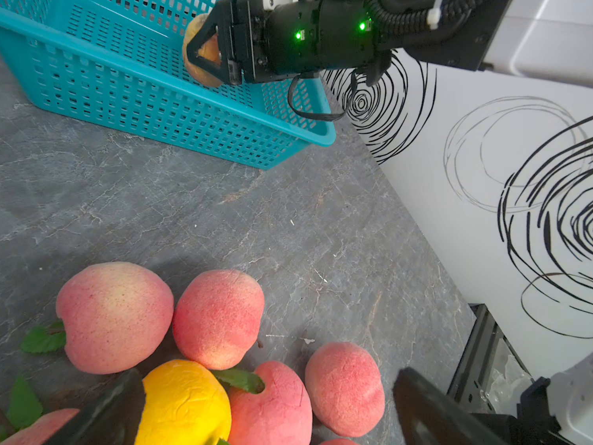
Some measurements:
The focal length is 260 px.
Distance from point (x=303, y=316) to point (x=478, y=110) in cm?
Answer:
The 3D distance between point (x=478, y=110) and point (x=303, y=316) comes to 51.5 centimeters.
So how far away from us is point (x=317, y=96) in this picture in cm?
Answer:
Point (x=317, y=96) is at a depth of 37.2 centimeters.
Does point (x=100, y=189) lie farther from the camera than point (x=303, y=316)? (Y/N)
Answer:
N.
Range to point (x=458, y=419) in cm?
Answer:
Looking through the camera, point (x=458, y=419) is about 7.2 centimeters away.
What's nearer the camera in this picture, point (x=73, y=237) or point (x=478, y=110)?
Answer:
Between point (x=73, y=237) and point (x=478, y=110), the one that comes first in depth is point (x=73, y=237).
